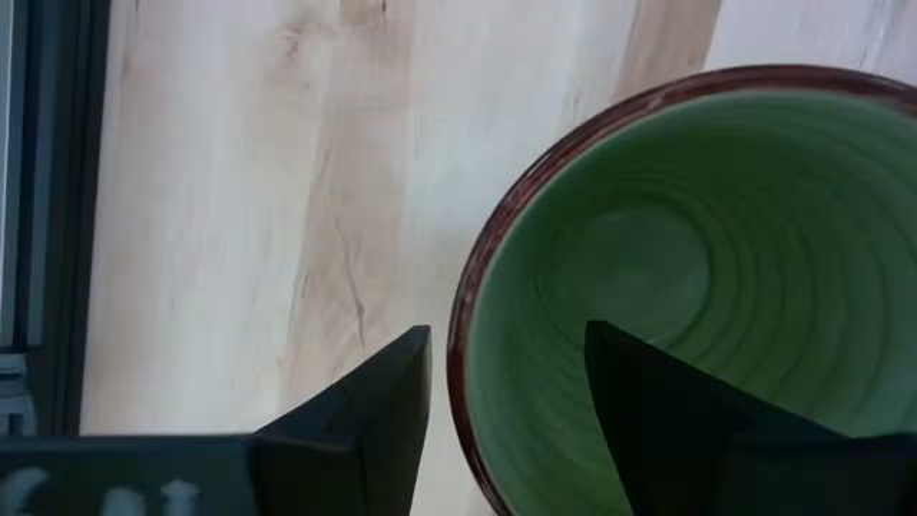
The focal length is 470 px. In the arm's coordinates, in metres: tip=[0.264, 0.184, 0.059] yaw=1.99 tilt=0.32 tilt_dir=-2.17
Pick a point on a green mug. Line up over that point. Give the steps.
Green mug: at (705, 224)
Where the gripper would land: (506, 343)
Error right in the image ≈ 0.056 m
Error up in the image ≈ 0.028 m
Image right, in the arm's axes = (cos(yaw), sin(yaw)) = (cos(1.99), sin(1.99)) = (-0.407, 0.913)
Image up, in the arm's axes = (-sin(yaw), cos(yaw)) = (-0.913, -0.407)
Move = error right · image right + error up · image up = 0.056 · (-0.407, 0.913) + 0.028 · (-0.913, -0.407) = (-0.048, 0.040) m
New position = tip + move = (0.264, 0.184) + (-0.048, 0.040) = (0.216, 0.224) m
Distance to move = √((-0.048)² + 0.040²) = 0.062 m
Lined up before moving (within 0.02 m)? 0.062 ≥ 0.02, so no
